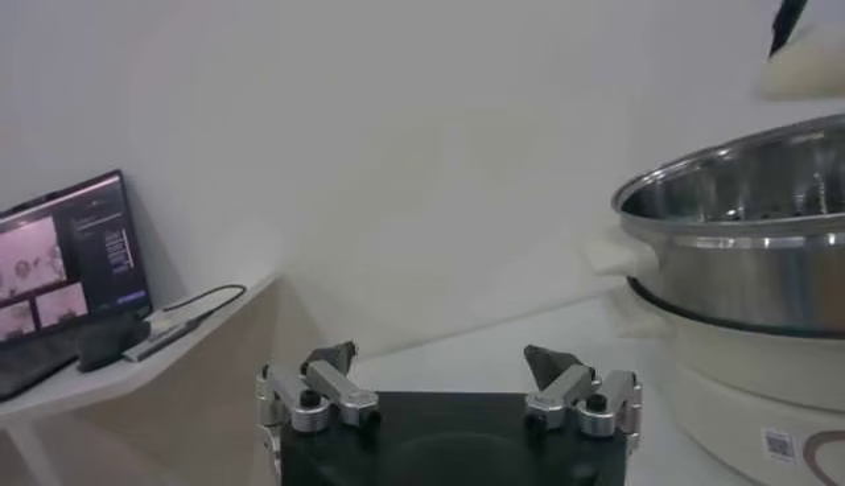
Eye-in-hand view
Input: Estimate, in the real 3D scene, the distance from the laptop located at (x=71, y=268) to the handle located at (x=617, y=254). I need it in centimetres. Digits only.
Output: 85.0
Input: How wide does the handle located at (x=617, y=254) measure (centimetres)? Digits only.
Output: 4.5
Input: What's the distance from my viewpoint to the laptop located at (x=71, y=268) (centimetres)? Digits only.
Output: 73.4
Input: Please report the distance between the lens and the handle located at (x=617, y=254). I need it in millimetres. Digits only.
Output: 345
